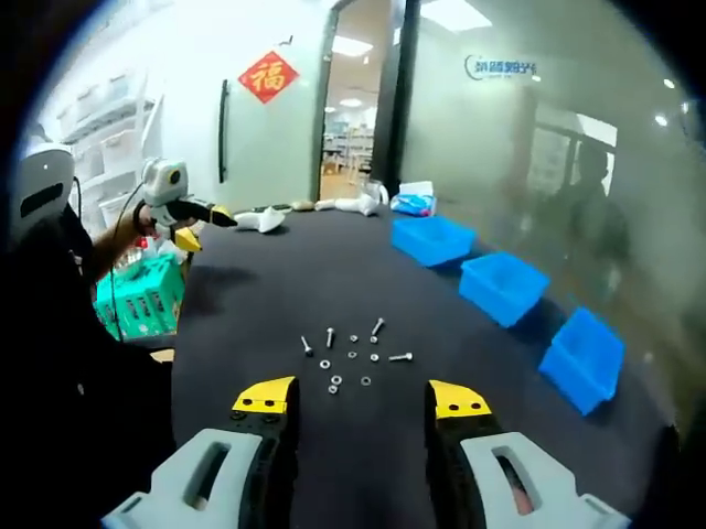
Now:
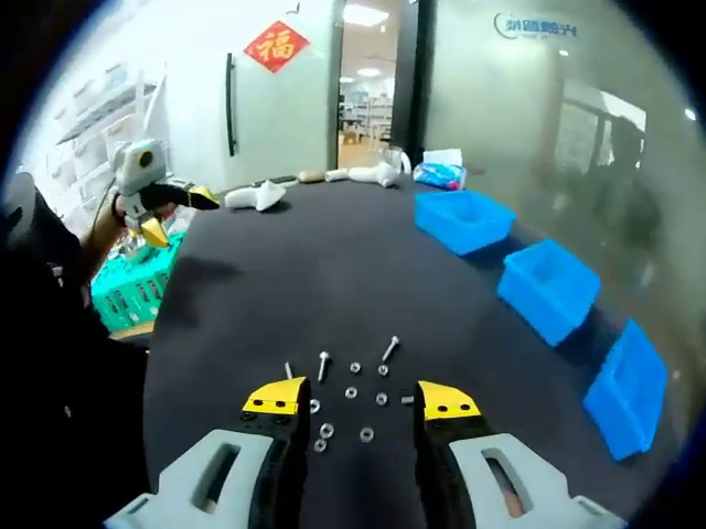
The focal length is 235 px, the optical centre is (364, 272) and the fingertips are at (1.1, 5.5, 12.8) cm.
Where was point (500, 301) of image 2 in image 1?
[461, 298]
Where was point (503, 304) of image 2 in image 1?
[464, 300]
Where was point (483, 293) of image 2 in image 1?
[448, 293]
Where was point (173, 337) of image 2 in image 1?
[196, 331]
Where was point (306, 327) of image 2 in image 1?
[303, 328]
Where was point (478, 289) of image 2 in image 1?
[443, 291]
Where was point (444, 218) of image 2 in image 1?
[415, 238]
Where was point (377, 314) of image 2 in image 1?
[364, 310]
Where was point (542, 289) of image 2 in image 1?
[496, 287]
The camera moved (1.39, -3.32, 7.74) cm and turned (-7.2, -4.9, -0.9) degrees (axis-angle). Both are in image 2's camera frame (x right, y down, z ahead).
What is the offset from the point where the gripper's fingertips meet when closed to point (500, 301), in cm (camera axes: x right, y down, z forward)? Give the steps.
Match in image 1: (461, 298)
Lens distortion: too large to triangulate
Depth ≈ 25.7 cm
Right of the camera ≈ 17.0 cm
Down from the camera ≈ 3.6 cm
Offset = (right, down, depth) - fingertips = (17.0, 3.6, 25.7) - (1.1, 5.5, 12.8) = (15.9, -1.9, 12.9) cm
Between the fingers? no
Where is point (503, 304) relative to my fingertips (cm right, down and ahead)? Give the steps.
Match in image 1: (464, 300)
Lens distortion: too large to triangulate
Depth ≈ 25.2 cm
Right of the camera ≈ 17.2 cm
Down from the camera ≈ 4.0 cm
Offset = (right, down, depth) - fingertips = (17.2, 4.0, 25.2) - (1.1, 5.5, 12.8) = (16.1, -1.5, 12.4) cm
Between the fingers? no
